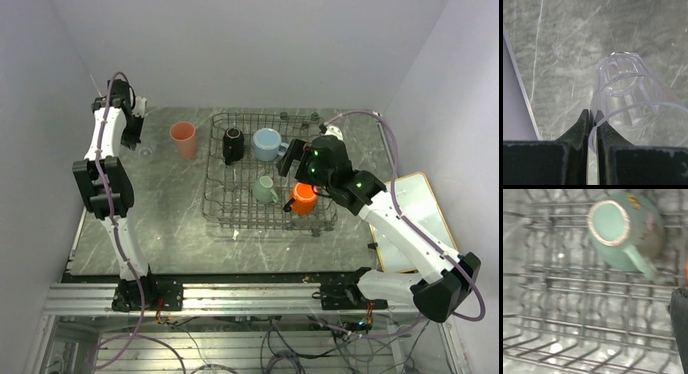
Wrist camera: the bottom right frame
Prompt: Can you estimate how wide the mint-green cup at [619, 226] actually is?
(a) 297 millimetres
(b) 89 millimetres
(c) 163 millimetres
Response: b

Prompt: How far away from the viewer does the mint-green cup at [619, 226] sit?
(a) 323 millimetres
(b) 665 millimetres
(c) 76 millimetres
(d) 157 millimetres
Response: a

